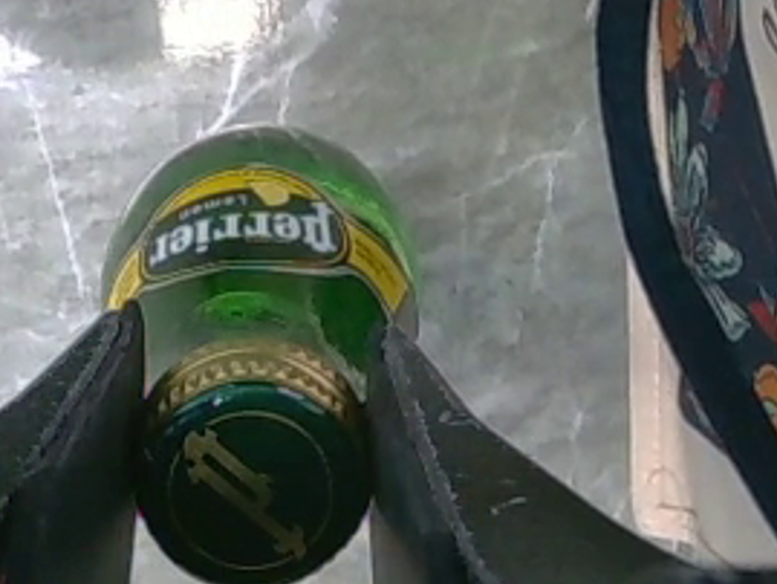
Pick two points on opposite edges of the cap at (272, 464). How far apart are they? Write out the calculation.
True size ≈ 1.9 cm
Endpoints: (140, 464), (371, 464)
Size in pixels = 371 − 140 = 231 px
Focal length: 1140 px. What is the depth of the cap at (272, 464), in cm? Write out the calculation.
Distance = focal length × true size ÷ size in pixels = 1140 × 1.9 ÷ 231 = 9.4 cm
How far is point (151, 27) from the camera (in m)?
0.423
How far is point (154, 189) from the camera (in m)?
0.197
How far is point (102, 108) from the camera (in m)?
0.425
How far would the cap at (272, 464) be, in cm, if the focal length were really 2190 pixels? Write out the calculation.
Distance = focal length × true size ÷ size in pixels = 2190 × 1.9 ÷ 231 = 18.0 cm
